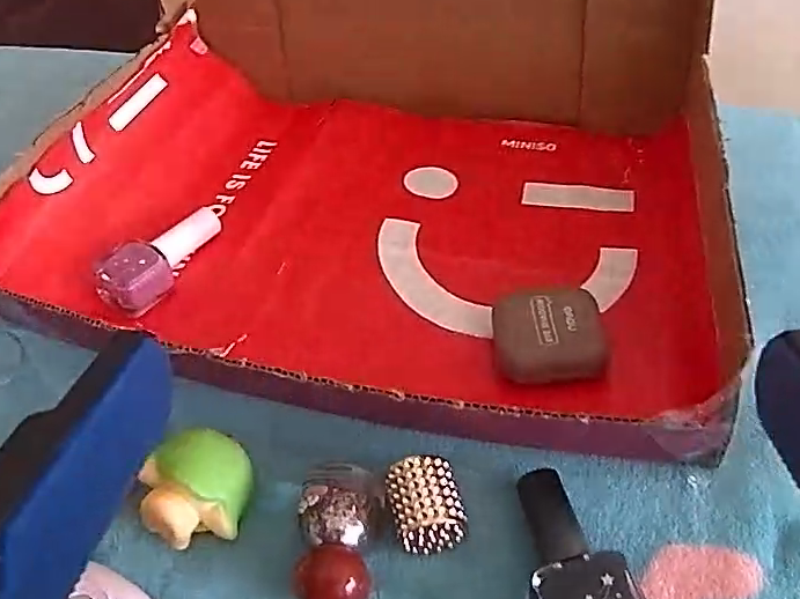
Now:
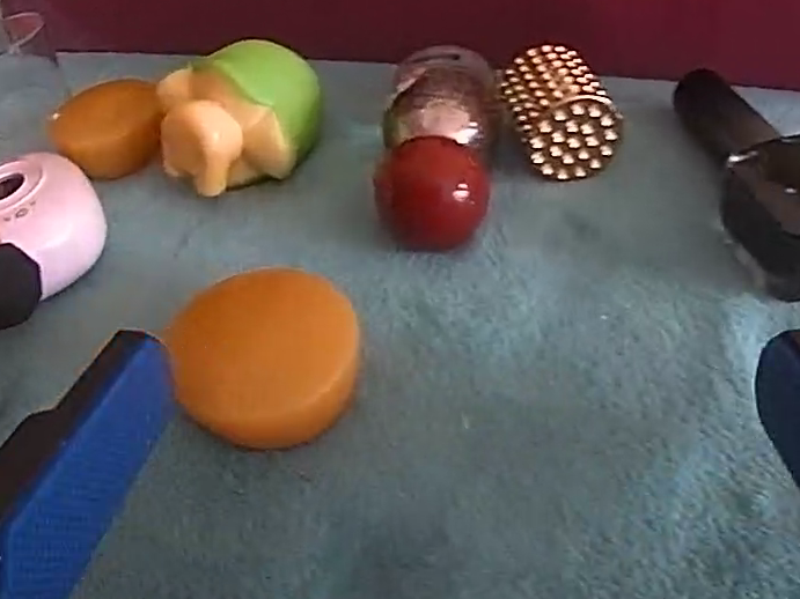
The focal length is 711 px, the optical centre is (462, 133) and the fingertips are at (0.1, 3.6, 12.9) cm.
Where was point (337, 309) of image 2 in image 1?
out of view
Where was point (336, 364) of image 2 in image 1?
out of view
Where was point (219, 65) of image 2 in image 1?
[179, 473]
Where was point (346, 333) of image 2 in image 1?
out of view
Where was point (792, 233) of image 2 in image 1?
out of view
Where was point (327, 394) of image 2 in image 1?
out of view
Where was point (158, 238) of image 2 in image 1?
[147, 573]
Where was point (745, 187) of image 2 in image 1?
out of view
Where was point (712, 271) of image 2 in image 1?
out of view
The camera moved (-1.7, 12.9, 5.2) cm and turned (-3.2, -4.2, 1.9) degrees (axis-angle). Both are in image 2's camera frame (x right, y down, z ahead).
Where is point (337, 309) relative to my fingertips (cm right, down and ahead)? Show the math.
Same point in image 1: out of view, so can't triangulate
Depth by eye ≈ 12.6 cm
Right of the camera = (x - centre x) × depth / focal length = (337 - 462) × 12.6 / 711 = -2.2 cm
Down from the camera = (y - centre y) × depth / focal length = (309 - 133) × 12.6 / 711 = 3.1 cm
From the fingertips = (right, down, depth) - fingertips = (-2.2, 3.1, 12.6) - (0.1, 3.6, 12.9) = (-2.3, -0.5, -0.3) cm
Between the fingers? maybe
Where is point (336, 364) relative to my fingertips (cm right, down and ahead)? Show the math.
Same point in image 1: out of view, so can't triangulate
Depth by eye ≈ 11.6 cm
Right of the camera ≈ -2.2 cm
Down from the camera ≈ 4.0 cm
From the fingertips = (right, down, depth) - fingertips = (-2.2, 4.0, 11.6) - (0.1, 3.6, 12.9) = (-2.3, 0.4, -1.3) cm
Between the fingers? maybe
